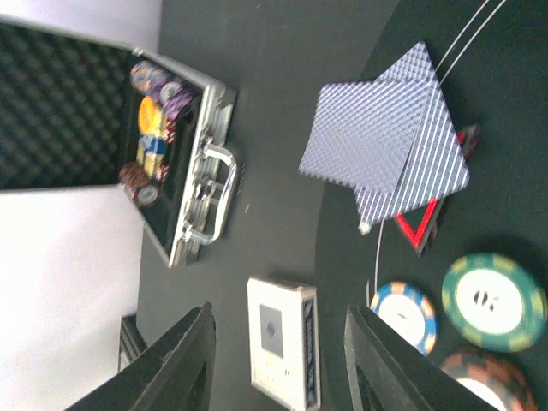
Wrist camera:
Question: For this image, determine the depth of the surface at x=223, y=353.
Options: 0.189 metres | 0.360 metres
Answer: 0.360 metres

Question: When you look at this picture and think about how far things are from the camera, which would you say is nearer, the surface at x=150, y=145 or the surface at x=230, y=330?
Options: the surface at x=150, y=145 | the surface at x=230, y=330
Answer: the surface at x=230, y=330

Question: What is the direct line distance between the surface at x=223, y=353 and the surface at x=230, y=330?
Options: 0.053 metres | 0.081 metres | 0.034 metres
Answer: 0.034 metres

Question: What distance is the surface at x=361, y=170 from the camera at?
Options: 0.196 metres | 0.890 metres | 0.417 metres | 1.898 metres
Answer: 0.196 metres

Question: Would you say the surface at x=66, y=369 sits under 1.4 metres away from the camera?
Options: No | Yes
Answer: Yes

